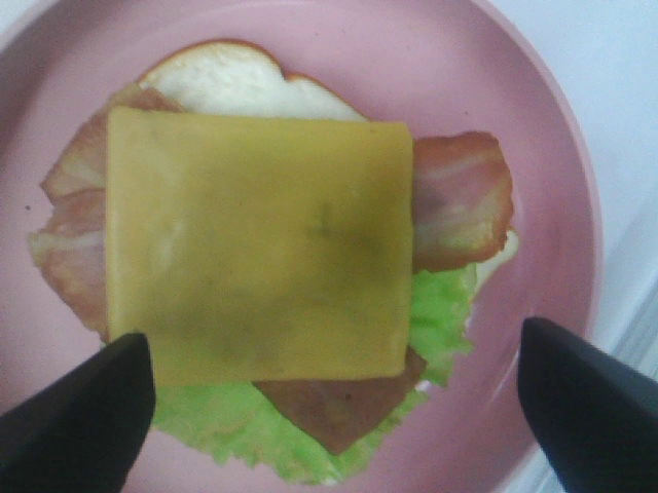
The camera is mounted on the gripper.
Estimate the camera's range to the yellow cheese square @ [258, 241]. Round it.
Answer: 14 cm.
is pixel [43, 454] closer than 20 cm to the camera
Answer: Yes.
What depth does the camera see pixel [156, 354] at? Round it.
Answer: 14 cm.
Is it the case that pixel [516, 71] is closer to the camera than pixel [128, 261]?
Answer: No.
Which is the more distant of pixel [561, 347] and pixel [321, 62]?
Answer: Pixel [321, 62].
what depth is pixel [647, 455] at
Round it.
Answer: 8 cm.
